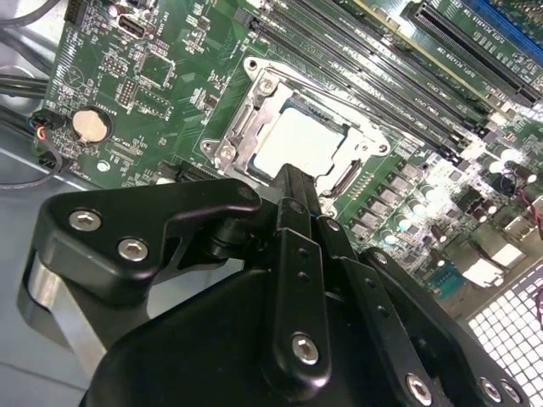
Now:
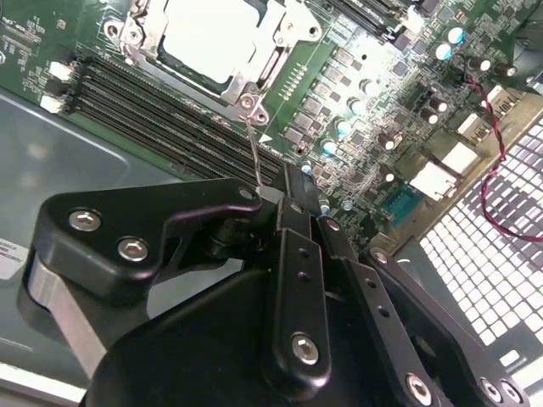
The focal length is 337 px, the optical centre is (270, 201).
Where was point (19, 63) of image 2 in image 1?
[121, 170]
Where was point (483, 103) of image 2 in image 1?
[528, 208]
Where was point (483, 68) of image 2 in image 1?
[530, 180]
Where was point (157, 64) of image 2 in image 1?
[245, 175]
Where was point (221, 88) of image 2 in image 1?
hidden
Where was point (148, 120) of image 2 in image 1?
hidden
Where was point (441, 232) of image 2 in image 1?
[489, 317]
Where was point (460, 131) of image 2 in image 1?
[506, 229]
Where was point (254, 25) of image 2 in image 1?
[335, 146]
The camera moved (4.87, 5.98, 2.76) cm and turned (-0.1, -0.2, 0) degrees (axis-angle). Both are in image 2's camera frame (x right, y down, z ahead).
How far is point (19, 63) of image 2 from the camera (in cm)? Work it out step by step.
Same point in image 1: (121, 170)
Lens distortion: small
Corrected for the turn = (121, 170) rotated by (0.1, 0.2, 0) degrees = (122, 169)
Shift in y = 169 − 63 = 106 px
Pixels from centre = 169 − 201 = -32 px
Depth = (focal length × move down − pixels from centre × move ahead) / shift = (337 × 5.98 − (-32) × 2.76) / 106 = (2015.26 − (-88.32)) / 106 = 2103.58 / 106 = 19.8 cm
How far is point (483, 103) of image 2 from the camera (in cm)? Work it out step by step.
Same point in image 1: (528, 208)
Lens distortion: small
Corrected for the turn = (528, 208) rotated by (0.1, 0.2, 0) degrees = (530, 207)
Shift in y = 207 − 103 = 104 px
Pixels from centre = 207 − 201 = 6 px
Depth = (focal length × move down − pixels from centre × move ahead) / shift = (337 × 5.98 − 6 × 2.76) / 104 = (2015.26 − 16.56) / 104 = 1998.7 / 104 = 19.2 cm
